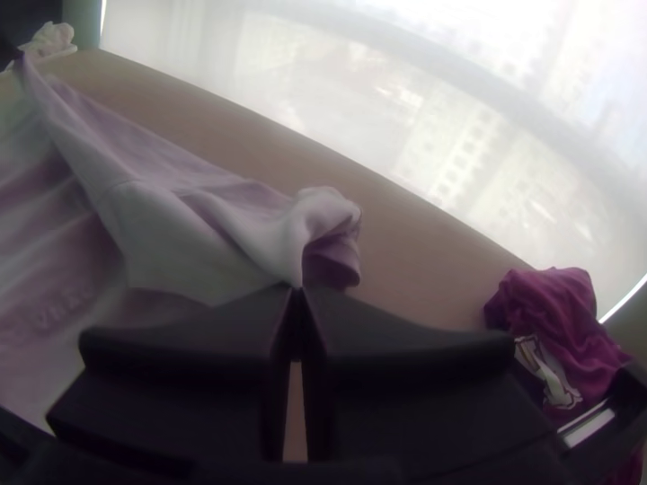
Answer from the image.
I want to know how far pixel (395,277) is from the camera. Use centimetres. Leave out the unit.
29.9
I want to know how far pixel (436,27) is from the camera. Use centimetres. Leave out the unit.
43.6
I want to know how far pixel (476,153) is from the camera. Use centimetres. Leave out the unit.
53.6
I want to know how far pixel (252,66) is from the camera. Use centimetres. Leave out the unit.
62.9
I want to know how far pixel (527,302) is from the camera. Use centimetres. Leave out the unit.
24.6
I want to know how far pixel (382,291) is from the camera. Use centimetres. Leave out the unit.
28.2
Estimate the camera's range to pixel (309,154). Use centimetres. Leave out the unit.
40.6
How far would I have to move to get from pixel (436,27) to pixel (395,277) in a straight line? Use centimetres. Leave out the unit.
46.4
